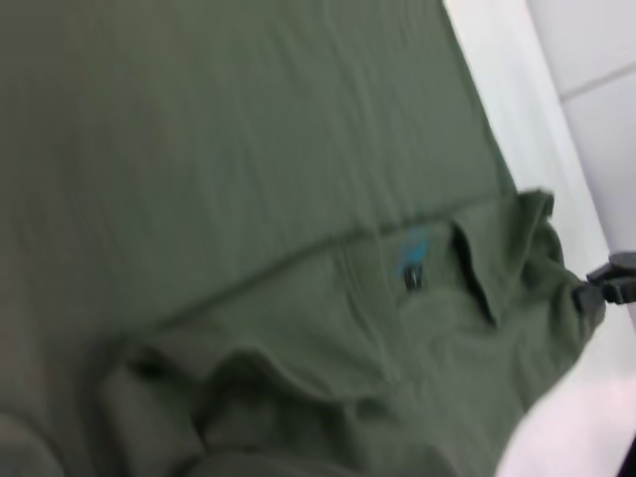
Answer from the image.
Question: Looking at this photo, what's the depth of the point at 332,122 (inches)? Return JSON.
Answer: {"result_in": 13.9}

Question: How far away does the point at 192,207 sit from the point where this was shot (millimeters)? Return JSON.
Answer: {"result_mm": 247}

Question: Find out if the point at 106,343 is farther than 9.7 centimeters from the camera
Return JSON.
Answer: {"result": true}

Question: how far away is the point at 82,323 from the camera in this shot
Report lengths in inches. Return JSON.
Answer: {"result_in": 7.7}

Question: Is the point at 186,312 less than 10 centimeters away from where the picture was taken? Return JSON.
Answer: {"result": false}

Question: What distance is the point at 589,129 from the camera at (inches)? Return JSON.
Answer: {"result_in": 32.2}

